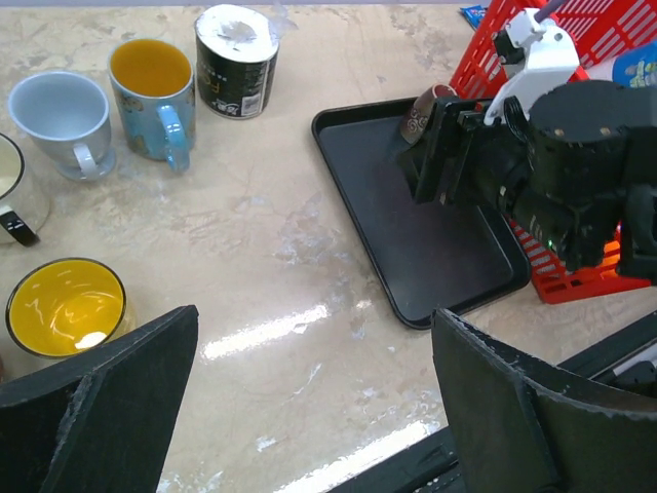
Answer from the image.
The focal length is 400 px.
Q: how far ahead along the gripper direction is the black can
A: I'd say 17.0 inches.
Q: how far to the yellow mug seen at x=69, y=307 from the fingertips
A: Close to 13.9 inches.
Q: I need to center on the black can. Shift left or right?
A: I'd say left.
